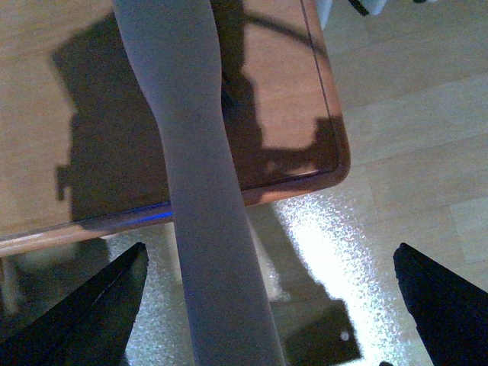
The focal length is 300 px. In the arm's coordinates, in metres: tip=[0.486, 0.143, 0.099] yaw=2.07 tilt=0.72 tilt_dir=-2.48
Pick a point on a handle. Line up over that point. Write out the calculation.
Handle: at (207, 198)
Going straight down, the gripper lands at: (283, 246)
Gap right in the picture ≈ -0.021 m
Gap up in the picture ≈ 0.020 m
Picture right, in the arm's axes = (cos(yaw), sin(yaw)) = (cos(2.07), sin(2.07)) = (-0.479, 0.878)
Picture up, in the arm's axes = (-sin(yaw), cos(yaw)) = (-0.878, -0.479)
Move = gap right × picture right + gap up × picture up = -0.021 × (-0.479, 0.878) + 0.020 × (-0.878, -0.479) = (-0.008, -0.028) m
Target = tip + move = (0.486, 0.143) + (-0.008, -0.028) = (0.478, 0.115) m
Length of the move = √((-0.008)² + (-0.028)²) = 0.029 m
Already lined up (within 0.02 m)? 0.029 ≥ 0.02, so no
